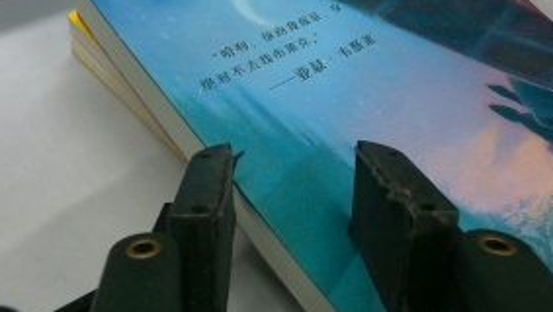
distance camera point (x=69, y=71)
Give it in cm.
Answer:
15.4 cm
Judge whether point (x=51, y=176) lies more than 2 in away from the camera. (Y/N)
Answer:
Y
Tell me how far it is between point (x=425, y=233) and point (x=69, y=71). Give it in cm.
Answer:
13.9 cm
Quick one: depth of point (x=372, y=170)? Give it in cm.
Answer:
8.3 cm
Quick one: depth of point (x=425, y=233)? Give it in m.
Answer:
0.067 m
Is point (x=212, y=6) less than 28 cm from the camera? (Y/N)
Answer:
Y
